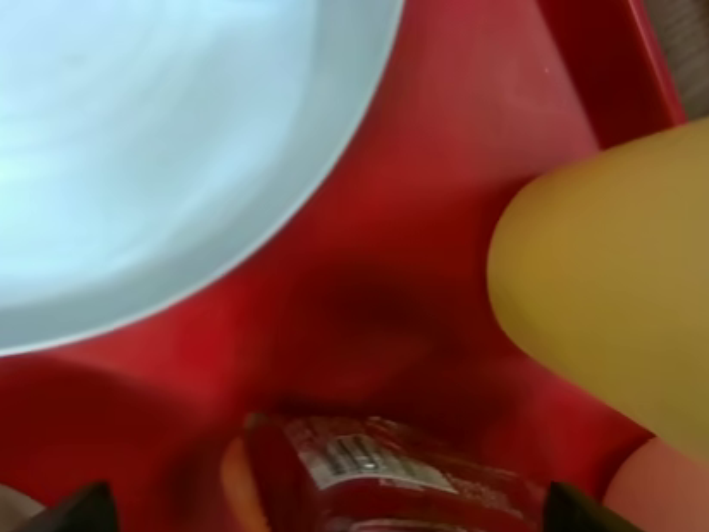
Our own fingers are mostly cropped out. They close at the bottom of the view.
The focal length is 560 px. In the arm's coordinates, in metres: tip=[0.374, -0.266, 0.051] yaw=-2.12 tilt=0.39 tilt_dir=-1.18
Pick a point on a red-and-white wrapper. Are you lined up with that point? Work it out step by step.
Red-and-white wrapper: pixel (386, 491)
Going straight down, the gripper lands at: (326, 504)
Gap right in the image ≈ 0.012 m
Gap up in the image ≈ 0.000 m
Image right, in the arm's axes = (cos(yaw), sin(yaw)) = (cos(-2.12), sin(-2.12)) = (-0.522, -0.853)
Image up, in the arm's axes = (-sin(yaw), cos(yaw)) = (0.853, -0.522)
Move = gap right × image right + gap up × image up = 0.012 × (-0.522, -0.853) + 0.000 × (0.853, -0.522) = (-0.006, -0.010) m
Target = tip + move = (0.374, -0.266) + (-0.006, -0.010) = (0.368, -0.276) m
Length of the move = √((-0.006)² + (-0.010)²) = 0.012 m
Lined up (within 0.02 m)? 0.012 < 0.02, so yes
